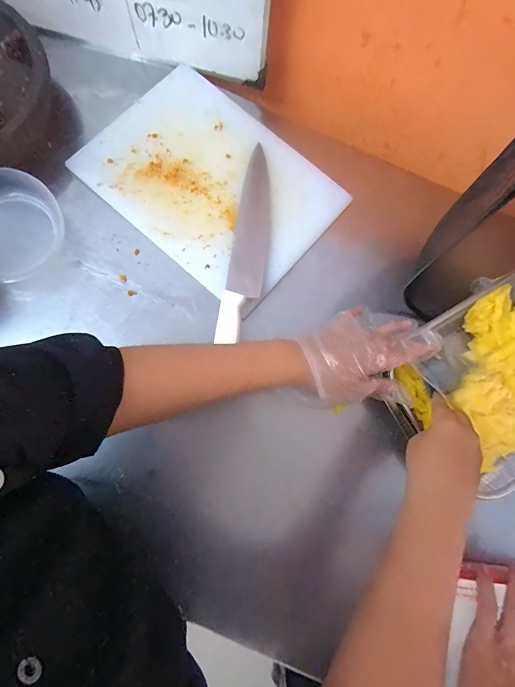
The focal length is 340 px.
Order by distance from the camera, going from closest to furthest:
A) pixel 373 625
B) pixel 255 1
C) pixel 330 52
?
pixel 373 625 < pixel 255 1 < pixel 330 52

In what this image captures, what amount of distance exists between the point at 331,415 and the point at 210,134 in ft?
1.479

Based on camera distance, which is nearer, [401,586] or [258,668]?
[401,586]

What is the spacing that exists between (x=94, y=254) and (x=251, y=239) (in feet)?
0.731

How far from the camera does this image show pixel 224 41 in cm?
48.0

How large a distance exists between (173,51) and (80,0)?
0.130 m

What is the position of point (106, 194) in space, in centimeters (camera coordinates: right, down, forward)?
(-21.3, -21.0, 47.6)

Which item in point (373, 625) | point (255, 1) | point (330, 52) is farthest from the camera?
point (330, 52)

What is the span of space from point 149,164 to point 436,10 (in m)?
0.403

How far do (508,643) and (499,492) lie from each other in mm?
144

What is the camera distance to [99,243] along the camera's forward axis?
1.571 feet

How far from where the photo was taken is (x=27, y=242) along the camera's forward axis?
1.519 feet

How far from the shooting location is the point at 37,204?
470 millimetres

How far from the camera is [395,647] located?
0.267 metres

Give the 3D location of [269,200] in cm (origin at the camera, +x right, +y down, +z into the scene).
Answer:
(1.8, -20.9, 48.9)

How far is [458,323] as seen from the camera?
461 mm

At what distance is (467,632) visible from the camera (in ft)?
1.160

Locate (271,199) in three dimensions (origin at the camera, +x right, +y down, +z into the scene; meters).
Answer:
(0.020, -0.211, 0.489)

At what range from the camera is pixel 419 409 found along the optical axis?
435mm

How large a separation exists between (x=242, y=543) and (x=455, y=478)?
0.255 m

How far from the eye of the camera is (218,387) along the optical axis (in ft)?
1.087

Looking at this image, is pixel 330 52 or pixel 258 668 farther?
pixel 330 52

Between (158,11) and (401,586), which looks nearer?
(401,586)
